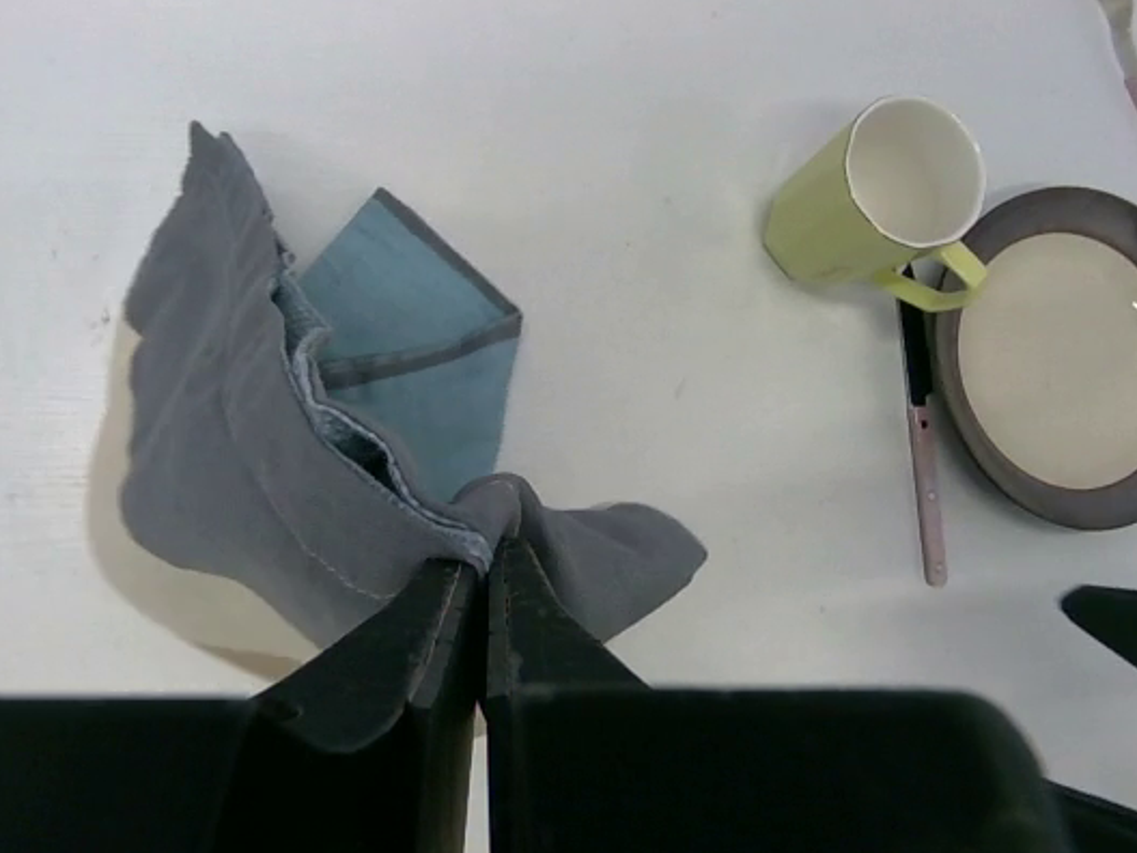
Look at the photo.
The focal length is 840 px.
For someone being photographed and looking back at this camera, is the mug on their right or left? Left
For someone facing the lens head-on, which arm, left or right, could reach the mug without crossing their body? Left
